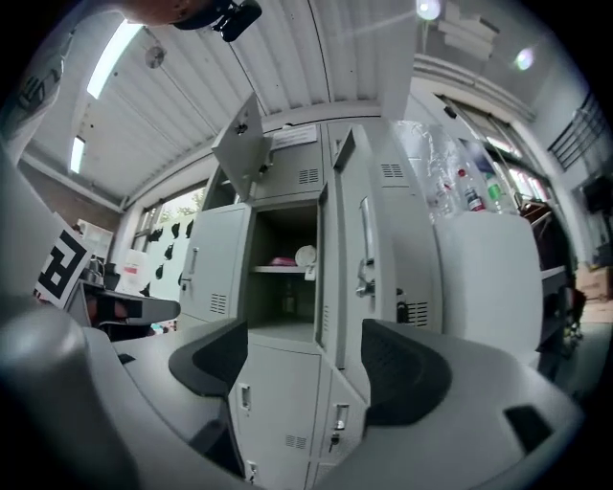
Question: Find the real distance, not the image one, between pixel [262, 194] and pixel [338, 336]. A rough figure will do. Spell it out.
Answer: Forty-nine centimetres

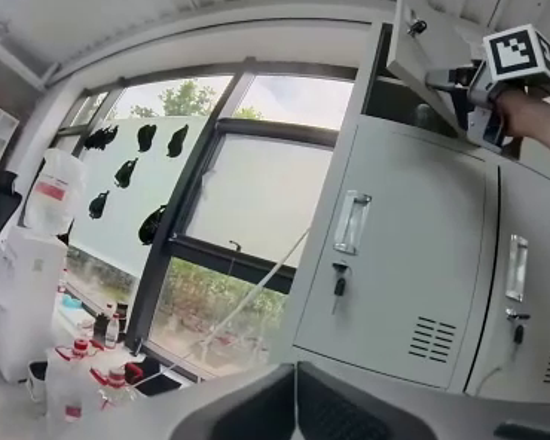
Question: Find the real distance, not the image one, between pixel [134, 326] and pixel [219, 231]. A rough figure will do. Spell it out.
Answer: Seventy-two centimetres

